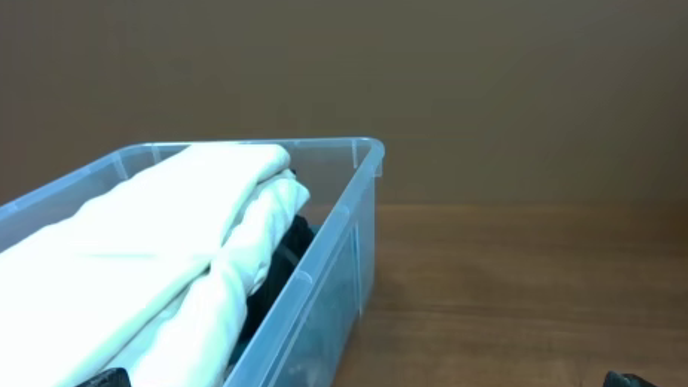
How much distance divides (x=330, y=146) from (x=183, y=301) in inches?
8.91

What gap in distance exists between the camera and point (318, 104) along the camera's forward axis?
1.984 ft

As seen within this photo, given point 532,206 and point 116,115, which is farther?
point 116,115

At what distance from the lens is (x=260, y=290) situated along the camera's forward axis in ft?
1.011

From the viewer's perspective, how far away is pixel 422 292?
1.455 feet

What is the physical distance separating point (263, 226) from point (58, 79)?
1.664ft

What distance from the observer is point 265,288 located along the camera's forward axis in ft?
1.033

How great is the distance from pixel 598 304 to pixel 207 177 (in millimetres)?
340

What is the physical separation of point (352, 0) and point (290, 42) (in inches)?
3.49

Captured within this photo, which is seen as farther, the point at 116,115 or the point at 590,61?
the point at 116,115

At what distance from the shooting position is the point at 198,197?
0.348 meters

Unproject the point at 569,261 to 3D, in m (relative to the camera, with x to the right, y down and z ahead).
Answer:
(0.225, 0.067, 0.462)

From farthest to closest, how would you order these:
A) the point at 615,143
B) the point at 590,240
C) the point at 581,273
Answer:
the point at 615,143, the point at 590,240, the point at 581,273

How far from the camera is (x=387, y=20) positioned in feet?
1.781

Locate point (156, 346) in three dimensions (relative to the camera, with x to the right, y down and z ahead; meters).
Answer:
(-0.086, 0.070, 0.225)

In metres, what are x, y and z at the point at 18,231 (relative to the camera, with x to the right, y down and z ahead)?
(-0.248, 0.030, 0.384)

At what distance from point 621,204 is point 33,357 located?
58.8 centimetres

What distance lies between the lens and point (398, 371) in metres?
0.353

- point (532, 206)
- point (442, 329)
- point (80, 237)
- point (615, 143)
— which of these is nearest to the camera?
point (80, 237)

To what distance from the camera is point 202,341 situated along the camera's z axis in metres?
0.231

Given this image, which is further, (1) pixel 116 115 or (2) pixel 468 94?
(1) pixel 116 115

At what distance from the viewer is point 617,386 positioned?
0.085 m

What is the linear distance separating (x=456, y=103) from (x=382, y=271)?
0.221 m
